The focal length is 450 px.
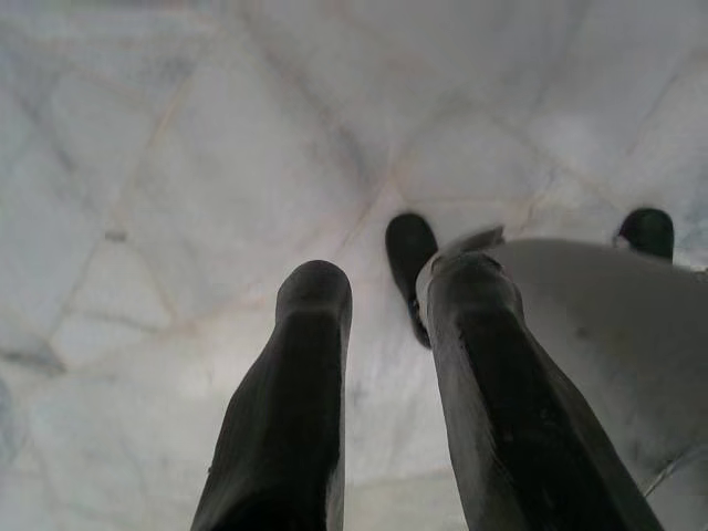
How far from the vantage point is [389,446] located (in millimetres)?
652

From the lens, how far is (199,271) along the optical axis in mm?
626

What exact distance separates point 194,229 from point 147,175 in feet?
0.312

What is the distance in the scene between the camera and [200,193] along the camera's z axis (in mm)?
606

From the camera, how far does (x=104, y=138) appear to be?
602 mm

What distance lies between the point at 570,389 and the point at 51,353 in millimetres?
769

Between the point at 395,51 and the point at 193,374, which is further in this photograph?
the point at 193,374

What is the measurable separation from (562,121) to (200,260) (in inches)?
20.18

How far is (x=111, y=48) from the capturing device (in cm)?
58.2

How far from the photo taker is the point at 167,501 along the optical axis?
69.7 cm

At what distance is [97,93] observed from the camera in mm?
592

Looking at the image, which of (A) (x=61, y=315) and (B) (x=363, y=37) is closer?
(B) (x=363, y=37)

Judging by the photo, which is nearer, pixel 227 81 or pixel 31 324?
pixel 227 81

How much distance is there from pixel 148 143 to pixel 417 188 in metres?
0.364

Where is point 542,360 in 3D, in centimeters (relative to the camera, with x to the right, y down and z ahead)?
(3.5, 1.8, 8.6)

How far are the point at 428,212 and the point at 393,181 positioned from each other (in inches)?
2.44

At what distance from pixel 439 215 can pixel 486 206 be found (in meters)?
0.061

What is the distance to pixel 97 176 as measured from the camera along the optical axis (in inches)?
24.07

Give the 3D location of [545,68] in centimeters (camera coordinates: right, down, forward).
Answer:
(23.6, -24.7, 55.9)

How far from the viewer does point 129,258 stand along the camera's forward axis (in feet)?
2.064

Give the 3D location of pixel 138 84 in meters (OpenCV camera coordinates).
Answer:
(-0.287, -0.238, 0.587)
